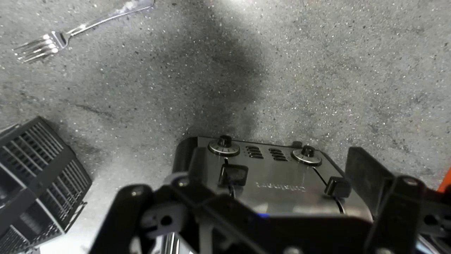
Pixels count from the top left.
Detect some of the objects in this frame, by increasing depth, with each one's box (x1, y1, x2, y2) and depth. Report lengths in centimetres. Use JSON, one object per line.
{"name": "black dish rack", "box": [0, 117, 92, 254], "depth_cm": 34.1}
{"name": "silver fork", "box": [13, 0, 154, 63], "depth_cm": 35.8}

